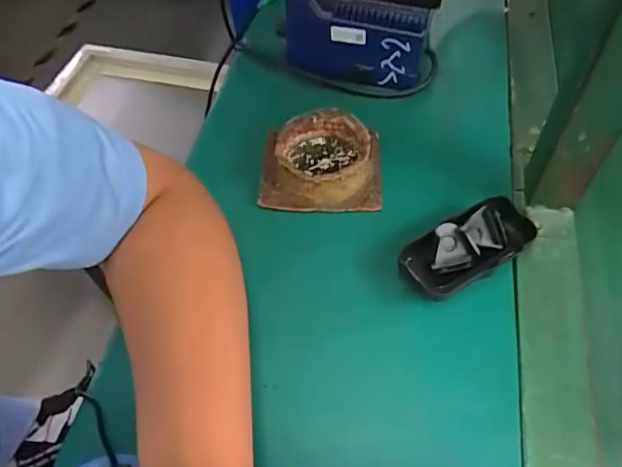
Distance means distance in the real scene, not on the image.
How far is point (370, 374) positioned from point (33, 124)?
0.287m

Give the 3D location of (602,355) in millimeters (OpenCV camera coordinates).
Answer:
(214, 89, 355)

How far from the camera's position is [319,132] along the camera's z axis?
0.480 meters

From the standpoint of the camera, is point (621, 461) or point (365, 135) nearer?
point (621, 461)

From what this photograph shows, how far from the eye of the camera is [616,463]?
12.61 inches

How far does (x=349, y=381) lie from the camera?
0.394 metres

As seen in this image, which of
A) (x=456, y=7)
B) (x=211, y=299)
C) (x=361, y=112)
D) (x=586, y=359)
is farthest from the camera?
(x=456, y=7)

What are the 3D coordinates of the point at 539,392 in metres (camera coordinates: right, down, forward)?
(0.161, 0.112, 0.341)

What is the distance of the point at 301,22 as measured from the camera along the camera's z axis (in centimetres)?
52.5

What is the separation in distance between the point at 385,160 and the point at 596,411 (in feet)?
1.313

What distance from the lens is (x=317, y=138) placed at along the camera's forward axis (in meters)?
0.483

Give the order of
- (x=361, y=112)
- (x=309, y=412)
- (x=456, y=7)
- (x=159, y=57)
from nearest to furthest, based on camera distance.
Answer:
(x=309, y=412)
(x=361, y=112)
(x=456, y=7)
(x=159, y=57)

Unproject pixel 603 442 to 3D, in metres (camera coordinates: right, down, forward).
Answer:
(0.197, 0.141, 0.326)

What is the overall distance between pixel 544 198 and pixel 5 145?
0.389 metres

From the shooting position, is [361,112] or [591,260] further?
[361,112]

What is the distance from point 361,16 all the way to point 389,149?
193mm

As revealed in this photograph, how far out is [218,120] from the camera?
0.684 m

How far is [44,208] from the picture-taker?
10.34 inches

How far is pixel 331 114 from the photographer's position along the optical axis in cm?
45.8

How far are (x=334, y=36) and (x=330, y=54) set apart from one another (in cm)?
2.2

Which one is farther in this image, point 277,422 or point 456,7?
point 456,7

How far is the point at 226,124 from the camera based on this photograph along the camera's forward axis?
68.7cm

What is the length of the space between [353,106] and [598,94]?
0.871 feet
